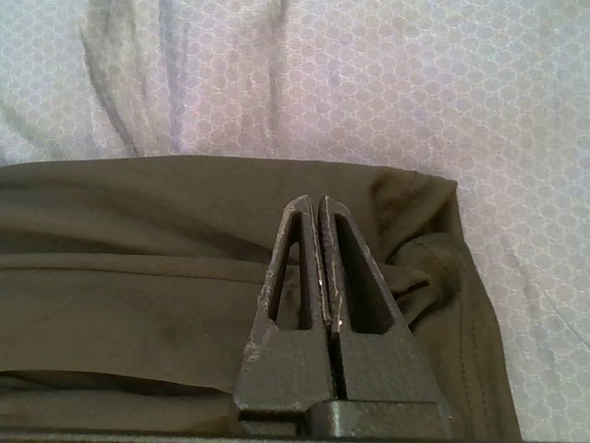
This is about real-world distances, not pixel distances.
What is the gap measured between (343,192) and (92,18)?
0.173 m

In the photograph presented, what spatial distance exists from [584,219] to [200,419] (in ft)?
0.565

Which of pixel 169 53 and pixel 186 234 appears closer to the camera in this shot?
pixel 186 234

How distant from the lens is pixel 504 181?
173 millimetres

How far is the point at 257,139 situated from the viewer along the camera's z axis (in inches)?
7.43

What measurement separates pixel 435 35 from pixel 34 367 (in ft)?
0.737

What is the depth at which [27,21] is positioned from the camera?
220 mm

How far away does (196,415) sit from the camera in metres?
0.147

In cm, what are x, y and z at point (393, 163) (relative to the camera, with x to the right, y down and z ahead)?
(4.4, -2.6, 18.0)

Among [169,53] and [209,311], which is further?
[169,53]

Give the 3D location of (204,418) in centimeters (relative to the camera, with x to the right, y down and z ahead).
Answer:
(-3.4, 7.4, 14.6)

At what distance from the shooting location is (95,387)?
6.24 inches

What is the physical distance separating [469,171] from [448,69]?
0.158 ft

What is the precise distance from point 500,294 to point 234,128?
0.455 ft

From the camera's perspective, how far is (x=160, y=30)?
206 millimetres

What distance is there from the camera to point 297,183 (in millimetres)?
159

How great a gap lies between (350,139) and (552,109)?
0.284 ft

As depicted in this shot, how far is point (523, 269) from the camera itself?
0.166 meters

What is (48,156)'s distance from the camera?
200 millimetres

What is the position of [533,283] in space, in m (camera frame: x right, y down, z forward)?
(0.097, 0.025, 0.164)

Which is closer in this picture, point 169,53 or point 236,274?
point 236,274
